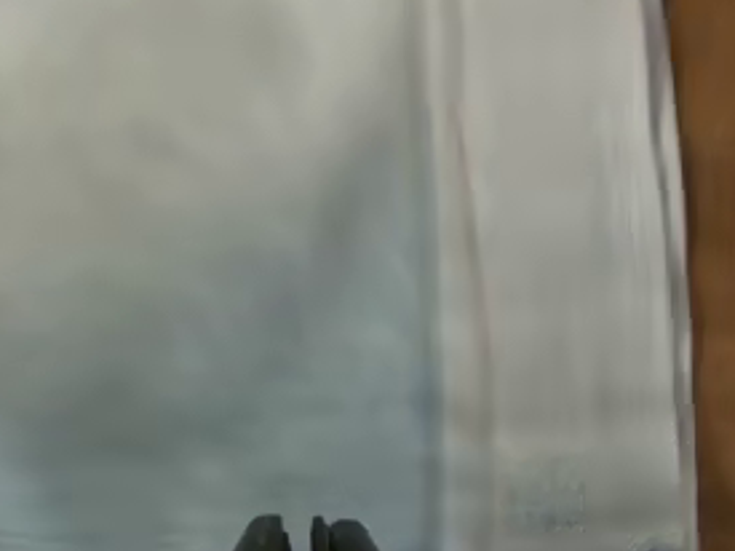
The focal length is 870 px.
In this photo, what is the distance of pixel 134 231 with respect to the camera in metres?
0.148

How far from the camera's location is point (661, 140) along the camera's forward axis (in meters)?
0.131

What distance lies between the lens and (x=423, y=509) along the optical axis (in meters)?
0.130

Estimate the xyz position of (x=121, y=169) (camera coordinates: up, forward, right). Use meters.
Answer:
(0.019, 0.150, -0.043)

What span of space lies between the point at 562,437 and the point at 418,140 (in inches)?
1.95

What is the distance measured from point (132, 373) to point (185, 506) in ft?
0.078

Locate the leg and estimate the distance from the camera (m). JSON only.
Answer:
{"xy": [9, 164], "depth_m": 0.154}

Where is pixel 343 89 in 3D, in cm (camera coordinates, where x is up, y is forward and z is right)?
(3.0, 14.1, -0.4)

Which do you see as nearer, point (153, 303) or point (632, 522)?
point (632, 522)

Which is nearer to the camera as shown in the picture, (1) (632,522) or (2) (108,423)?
(1) (632,522)

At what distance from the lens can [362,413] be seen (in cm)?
13.5

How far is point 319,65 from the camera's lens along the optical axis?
0.142 metres

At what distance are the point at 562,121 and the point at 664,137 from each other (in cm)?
1.5

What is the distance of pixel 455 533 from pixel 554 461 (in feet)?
0.058

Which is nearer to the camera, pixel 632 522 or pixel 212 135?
pixel 632 522

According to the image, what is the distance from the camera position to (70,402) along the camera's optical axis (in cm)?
14.7

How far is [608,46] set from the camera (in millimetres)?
132

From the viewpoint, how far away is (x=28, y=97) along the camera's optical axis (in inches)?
6.10
